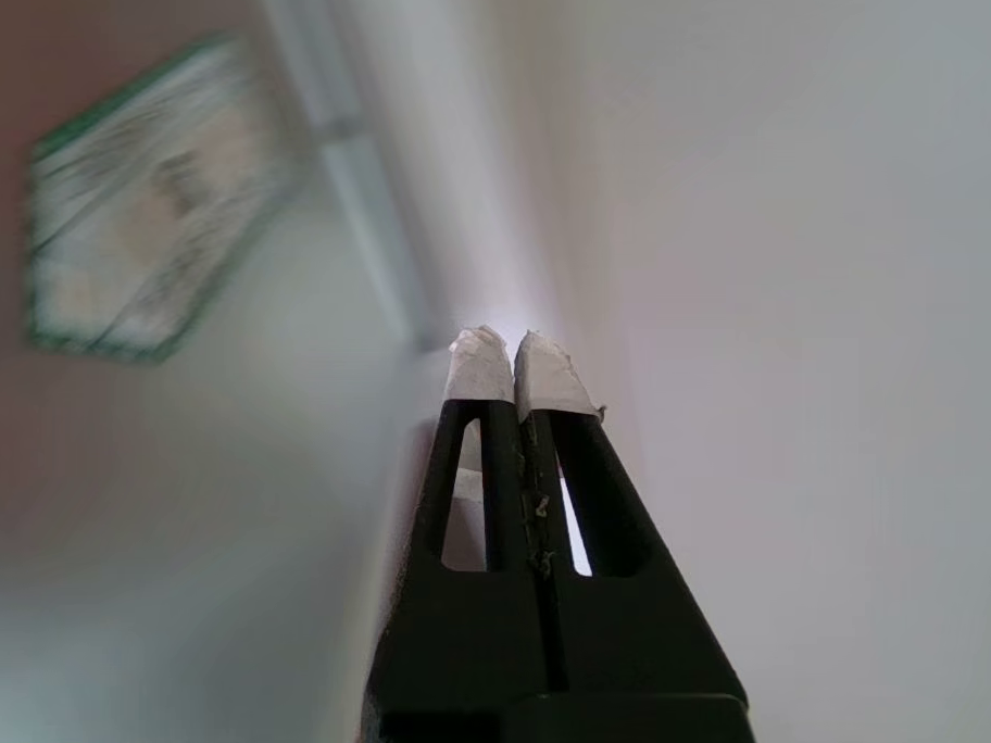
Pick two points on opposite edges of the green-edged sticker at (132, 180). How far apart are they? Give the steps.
Real size ≈ 14.4 cm
Endpoints: (88, 110), (209, 301)
Size in pixels = √((209 - 88)² + (301 - 110)²) = 226 px
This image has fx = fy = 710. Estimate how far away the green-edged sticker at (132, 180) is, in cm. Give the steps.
Distance = focal length × real size / size in pixels = 710 × 14.4 / 226 = 45.2 cm
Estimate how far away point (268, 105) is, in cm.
53.4
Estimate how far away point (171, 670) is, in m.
0.517
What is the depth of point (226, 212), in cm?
52.0
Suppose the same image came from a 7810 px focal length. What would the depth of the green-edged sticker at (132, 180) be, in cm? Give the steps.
Distance = focal length × real size / size in pixels = 7810 × 14.4 / 226 = 497.6 cm
